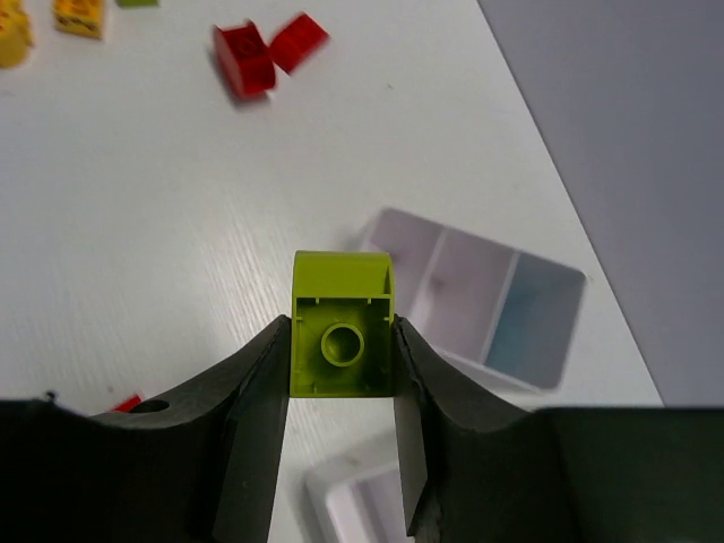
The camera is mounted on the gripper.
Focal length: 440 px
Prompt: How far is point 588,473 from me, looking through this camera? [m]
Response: 0.031 meters

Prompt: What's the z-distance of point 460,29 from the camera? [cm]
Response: 51.2 centimeters

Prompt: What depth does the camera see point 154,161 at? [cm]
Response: 36.2 centimeters

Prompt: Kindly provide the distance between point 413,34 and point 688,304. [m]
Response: 0.402 meters

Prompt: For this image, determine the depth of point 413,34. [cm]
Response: 48.6 centimeters

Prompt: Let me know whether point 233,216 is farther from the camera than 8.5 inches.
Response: yes

